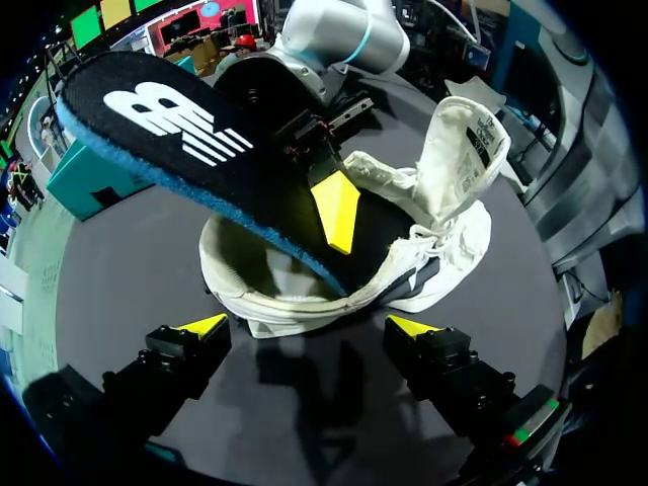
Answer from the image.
Could you check which is nearer to the camera, the spot at [378, 382] or the spot at [334, 240]?
Answer: That would be the spot at [334, 240].
What's the distance from my viewpoint to the spot at [289, 386] in millimeters?
Answer: Maybe 163 mm.
The spot at [276, 412] vs the spot at [493, 217]: is the first one farther from the camera? (Y/N)
Answer: N
Which is nearer in depth, the spot at [134, 268] or the spot at [277, 316]?
Answer: The spot at [277, 316], I think.
